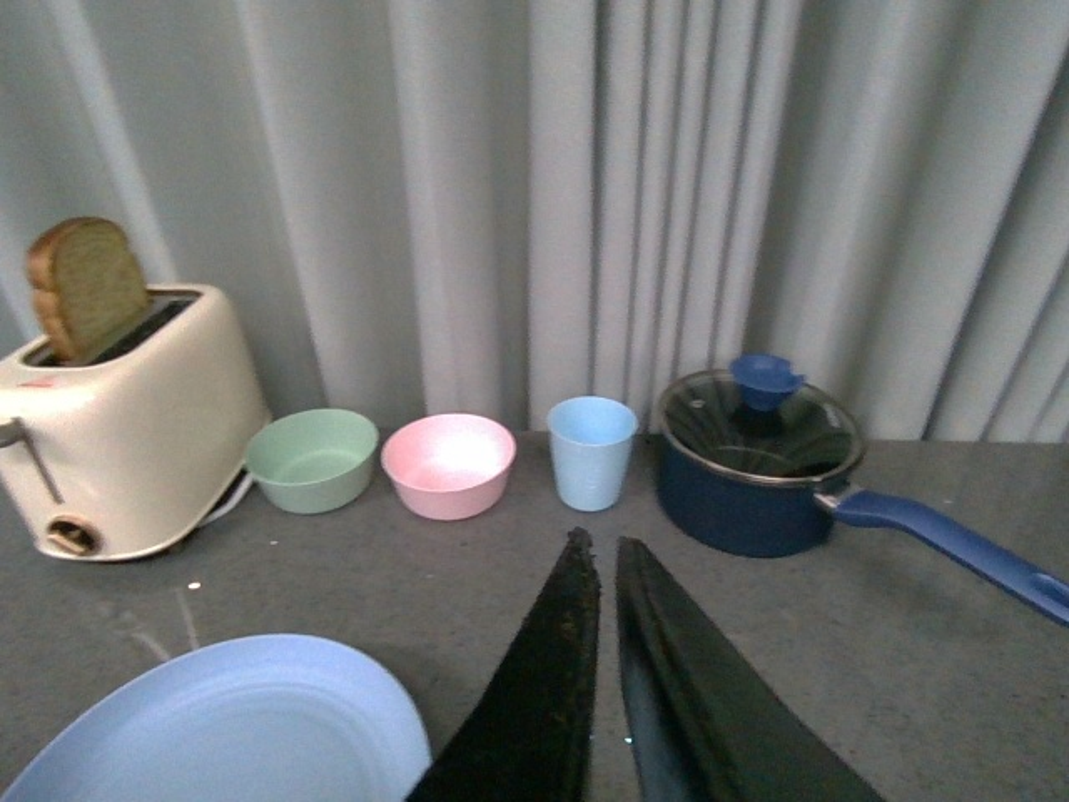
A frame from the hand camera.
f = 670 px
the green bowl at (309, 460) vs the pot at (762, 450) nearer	the pot
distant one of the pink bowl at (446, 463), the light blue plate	the pink bowl
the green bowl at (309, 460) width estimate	4 inches
